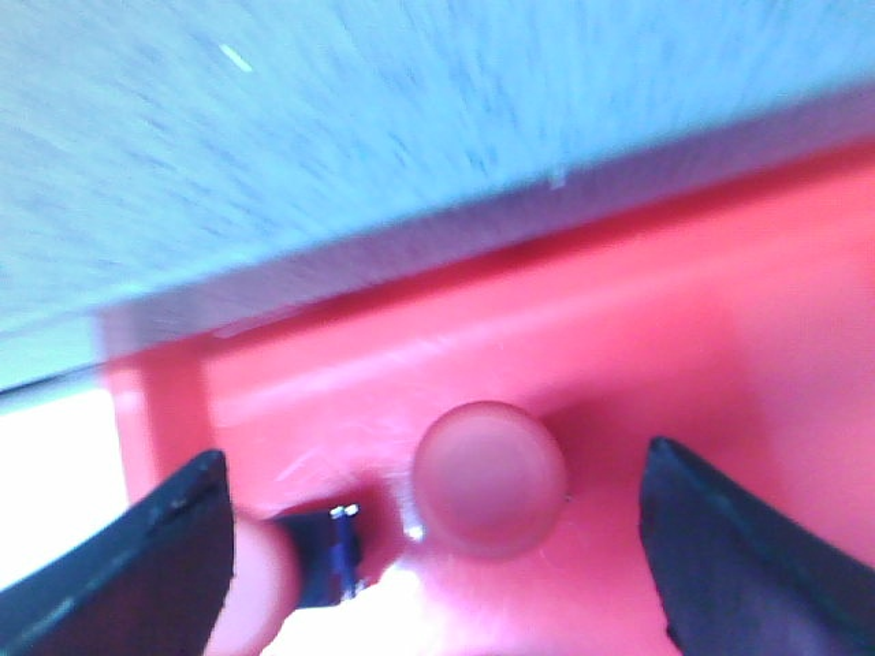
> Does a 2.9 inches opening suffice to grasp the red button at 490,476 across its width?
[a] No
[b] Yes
[b] Yes
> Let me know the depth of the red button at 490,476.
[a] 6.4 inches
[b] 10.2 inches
[a] 6.4 inches
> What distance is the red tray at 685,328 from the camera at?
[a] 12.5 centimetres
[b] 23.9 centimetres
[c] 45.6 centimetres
[b] 23.9 centimetres
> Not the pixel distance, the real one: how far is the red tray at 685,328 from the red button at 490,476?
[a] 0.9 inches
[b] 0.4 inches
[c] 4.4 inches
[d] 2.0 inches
[c] 4.4 inches
